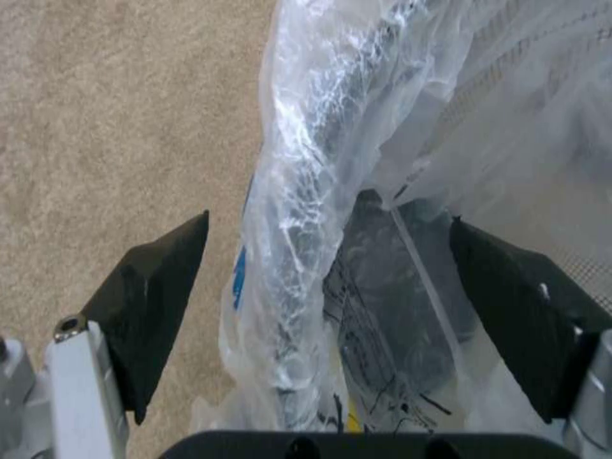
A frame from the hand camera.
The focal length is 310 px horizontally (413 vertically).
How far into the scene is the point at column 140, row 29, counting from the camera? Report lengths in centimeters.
39.5 centimetres

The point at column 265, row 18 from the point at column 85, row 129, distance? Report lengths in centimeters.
25.2 centimetres

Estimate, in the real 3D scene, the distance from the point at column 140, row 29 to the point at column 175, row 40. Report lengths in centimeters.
4.6 centimetres

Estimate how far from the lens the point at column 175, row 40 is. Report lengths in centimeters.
39.7 centimetres

